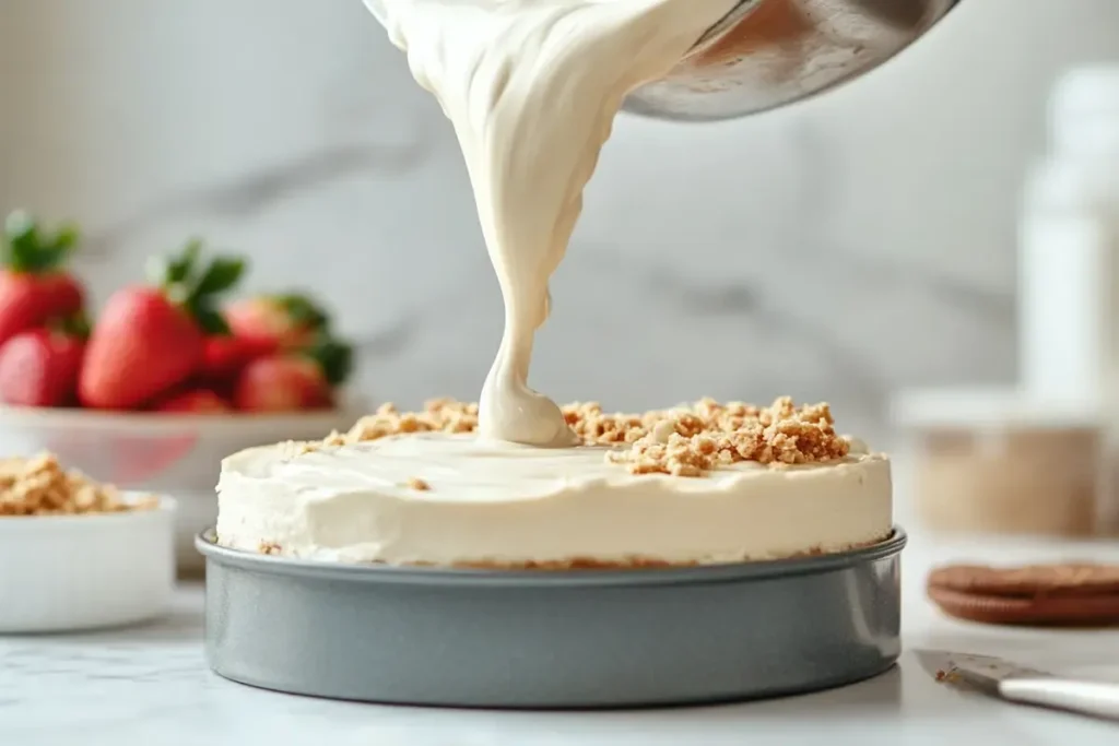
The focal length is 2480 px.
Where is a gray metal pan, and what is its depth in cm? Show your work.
Location: (554, 628)
Edge pixels: (207, 628), (895, 628)
Size in the image = 895 - 207 = 688 px
Actual size ~ 18.6 cm
Depth = focal length * actual size / size in the image = 2480 * 18.6 / 688 = 67.0 cm
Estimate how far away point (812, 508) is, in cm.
69.0
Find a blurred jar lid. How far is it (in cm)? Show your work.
Location: (989, 410)
Edge pixels: (891, 407), (1104, 416)
Size in the image = sqrt((1104 - 891)**2 + (416 - 407)**2) = 213 px
Actual size ~ 9.3 cm
Depth = focal length * actual size / size in the image = 2480 * 9.3 / 213 = 108.3 cm
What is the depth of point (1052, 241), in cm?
115.0
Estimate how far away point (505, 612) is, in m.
0.660
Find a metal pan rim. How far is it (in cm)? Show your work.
Location: (548, 575)
Edge pixels: (205, 558), (905, 542)
Size in the image = sqrt((905 - 205)**2 + (558 - 542)**2) = 700 px
Actual size ~ 18.8 cm
Depth = focal length * actual size / size in the image = 2480 * 18.8 / 700 = 66.6 cm
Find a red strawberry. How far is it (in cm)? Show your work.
Location: (154, 331)
Edge pixels: (87, 405), (224, 258)
Size in the image = sqrt((224 - 87)**2 + (405 - 258)**2) = 201 px
Actual size ~ 7.7 cm
Depth = focal length * actual size / size in the image = 2480 * 7.7 / 201 = 95.0 cm
